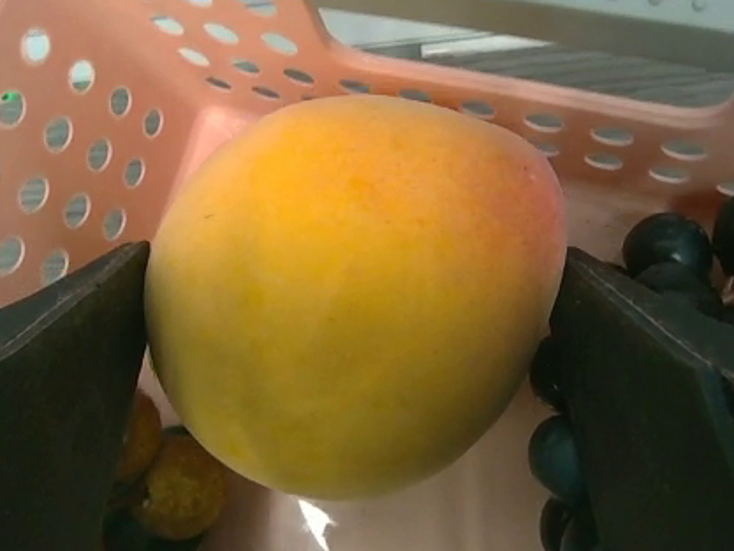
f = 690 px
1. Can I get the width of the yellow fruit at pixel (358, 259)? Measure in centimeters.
7.0cm
